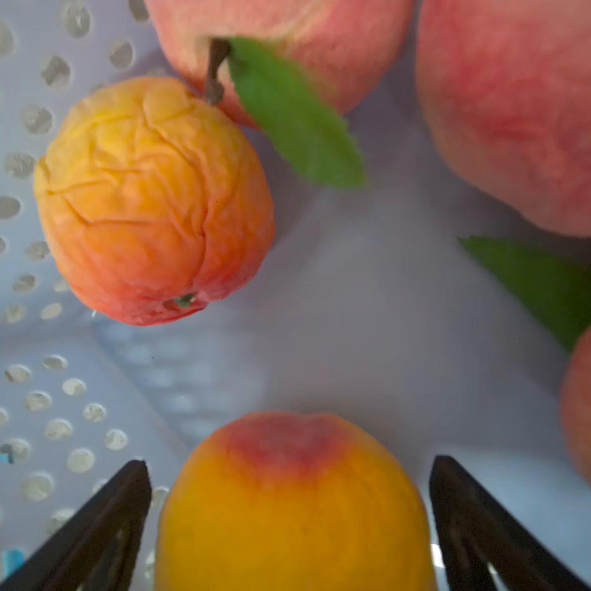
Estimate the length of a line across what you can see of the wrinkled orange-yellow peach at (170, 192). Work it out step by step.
Actual span: about 6.0 cm
Opposite edges: (47, 239), (258, 159)
Span in the image = sqrt((258 - 47)^2 + (239 - 159)^2) = 226 px
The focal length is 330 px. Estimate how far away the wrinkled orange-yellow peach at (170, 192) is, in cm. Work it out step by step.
Depth = focal length * actual span / span in the image = 330 * 6.0 / 226 = 8.8 cm
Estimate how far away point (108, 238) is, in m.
0.081
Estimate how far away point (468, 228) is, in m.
0.104
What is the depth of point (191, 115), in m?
0.085
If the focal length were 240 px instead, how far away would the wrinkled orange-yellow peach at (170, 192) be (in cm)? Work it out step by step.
Depth = focal length * actual span / span in the image = 240 * 6.0 / 226 = 6.4 cm
